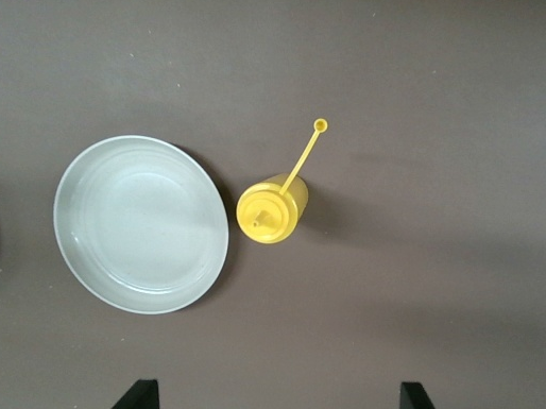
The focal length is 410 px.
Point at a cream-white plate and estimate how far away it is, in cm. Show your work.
Location: (141, 221)
Edges: (141, 136), (141, 312)
Size in the image = 312 - 136 = 176 px
Real size ≈ 19.7 cm
Distance = focal length · real size / size in the image = 410 · 19.7 / 176 = 45.9 cm
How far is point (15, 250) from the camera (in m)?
0.493
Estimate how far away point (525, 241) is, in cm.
43.8
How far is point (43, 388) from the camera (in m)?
0.532
